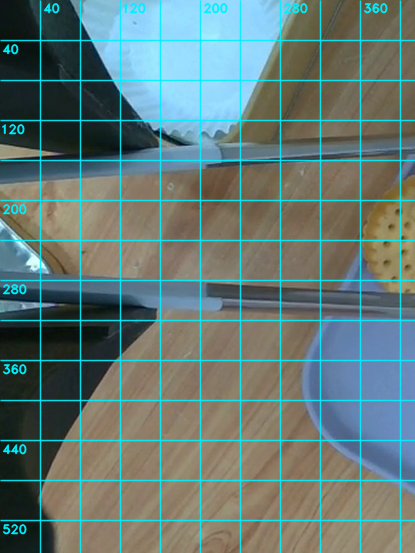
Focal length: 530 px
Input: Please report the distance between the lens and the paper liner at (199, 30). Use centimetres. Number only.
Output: 20.5
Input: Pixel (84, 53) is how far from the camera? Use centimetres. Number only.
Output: 9.0
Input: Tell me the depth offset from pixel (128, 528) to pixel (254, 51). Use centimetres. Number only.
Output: -6.6
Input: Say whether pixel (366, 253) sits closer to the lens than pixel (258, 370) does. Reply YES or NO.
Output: YES
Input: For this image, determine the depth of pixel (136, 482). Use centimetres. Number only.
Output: 26.0
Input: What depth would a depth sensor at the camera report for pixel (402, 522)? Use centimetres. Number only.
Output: 22.6
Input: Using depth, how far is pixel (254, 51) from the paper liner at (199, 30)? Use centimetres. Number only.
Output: 2.4
